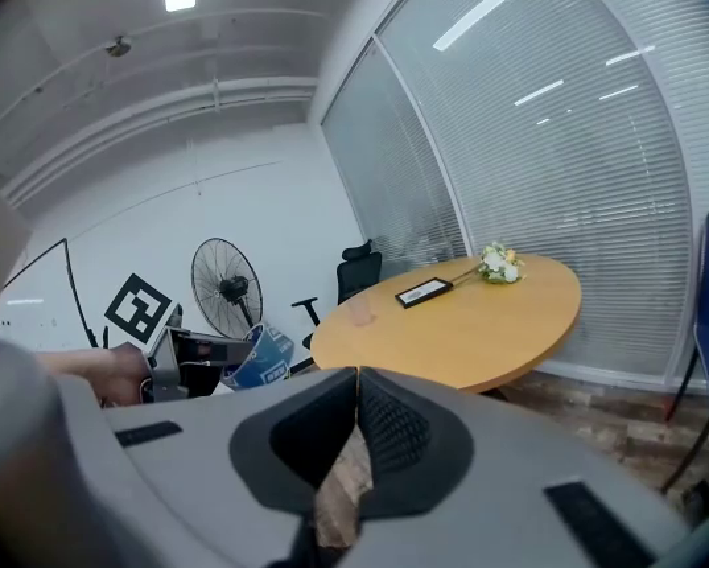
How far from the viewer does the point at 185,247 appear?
1459 millimetres

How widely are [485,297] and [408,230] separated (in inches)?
38.23

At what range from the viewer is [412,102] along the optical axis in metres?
0.866

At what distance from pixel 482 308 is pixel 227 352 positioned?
57.6cm

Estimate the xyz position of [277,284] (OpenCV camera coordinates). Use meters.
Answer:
(-0.709, 0.012, 1.783)

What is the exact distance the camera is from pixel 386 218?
156.3 cm

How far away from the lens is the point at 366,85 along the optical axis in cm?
106.0

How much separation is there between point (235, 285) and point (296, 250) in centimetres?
66.8

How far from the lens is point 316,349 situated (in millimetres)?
643

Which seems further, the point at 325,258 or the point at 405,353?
the point at 325,258

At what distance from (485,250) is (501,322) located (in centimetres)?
46.3

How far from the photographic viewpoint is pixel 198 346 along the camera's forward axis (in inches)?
7.47

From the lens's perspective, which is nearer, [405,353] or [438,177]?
[405,353]

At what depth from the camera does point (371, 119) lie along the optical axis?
119.8 cm

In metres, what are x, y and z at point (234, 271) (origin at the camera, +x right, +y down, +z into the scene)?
(-0.914, -0.085, 1.386)

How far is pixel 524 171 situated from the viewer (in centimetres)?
62.4

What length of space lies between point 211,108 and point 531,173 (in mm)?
2421

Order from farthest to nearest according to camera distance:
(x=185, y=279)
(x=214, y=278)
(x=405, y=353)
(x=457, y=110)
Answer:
(x=185, y=279) → (x=214, y=278) → (x=457, y=110) → (x=405, y=353)

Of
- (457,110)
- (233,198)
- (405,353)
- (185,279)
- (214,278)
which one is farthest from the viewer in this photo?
(233,198)

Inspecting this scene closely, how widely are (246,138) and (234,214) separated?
874 millimetres

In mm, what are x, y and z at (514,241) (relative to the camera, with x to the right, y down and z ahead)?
(780, -198, 803)

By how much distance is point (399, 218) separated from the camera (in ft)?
4.696
